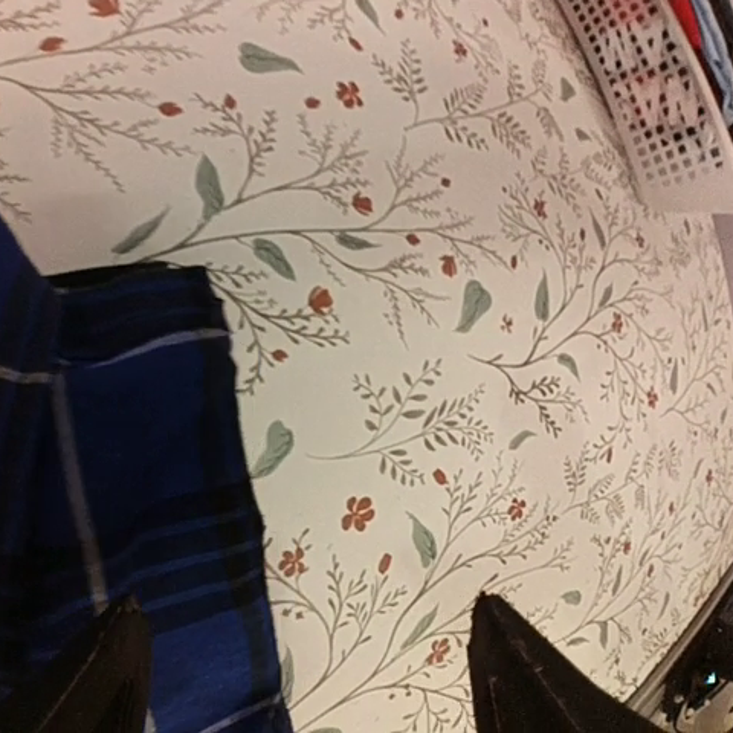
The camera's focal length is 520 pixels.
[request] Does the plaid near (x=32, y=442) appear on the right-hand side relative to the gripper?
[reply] no
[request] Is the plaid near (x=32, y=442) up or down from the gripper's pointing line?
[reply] Up.
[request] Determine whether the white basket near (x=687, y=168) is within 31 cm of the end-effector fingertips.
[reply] no
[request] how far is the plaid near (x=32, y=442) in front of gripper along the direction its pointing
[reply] Approx. 28 mm.
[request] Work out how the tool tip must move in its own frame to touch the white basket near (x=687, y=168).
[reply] Right: 283 mm, up: 87 mm, forward: 272 mm.
